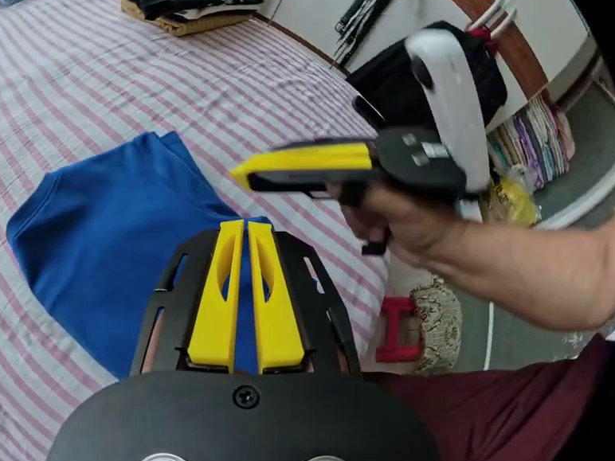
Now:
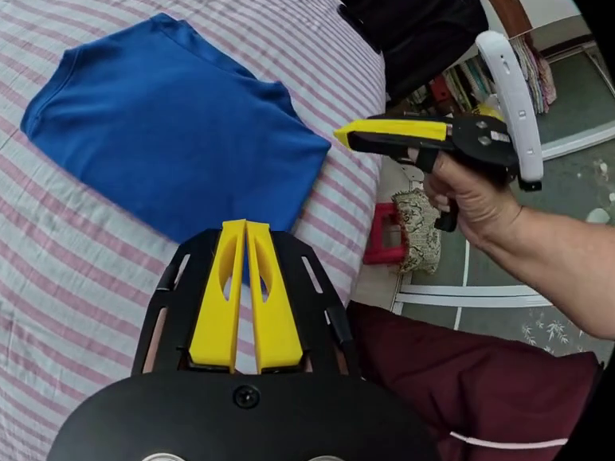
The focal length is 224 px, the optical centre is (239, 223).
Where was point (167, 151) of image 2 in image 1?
[128, 301]
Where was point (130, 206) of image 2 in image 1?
[90, 347]
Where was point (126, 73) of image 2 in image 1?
[100, 208]
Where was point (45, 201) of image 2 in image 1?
[24, 319]
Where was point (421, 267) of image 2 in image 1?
[438, 365]
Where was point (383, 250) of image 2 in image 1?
[397, 348]
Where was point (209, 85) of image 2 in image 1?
[180, 228]
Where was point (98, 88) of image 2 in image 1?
[73, 222]
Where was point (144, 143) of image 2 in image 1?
[107, 290]
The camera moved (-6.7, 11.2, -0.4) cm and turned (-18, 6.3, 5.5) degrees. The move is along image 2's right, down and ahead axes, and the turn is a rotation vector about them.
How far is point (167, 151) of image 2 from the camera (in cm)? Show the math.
Match in image 1: (128, 301)
Lens distortion: too large to triangulate
Estimated depth ≈ 24.1 cm
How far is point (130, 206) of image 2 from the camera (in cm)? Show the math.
Match in image 1: (90, 347)
Lens distortion: too large to triangulate
Estimated depth ≈ 22.2 cm
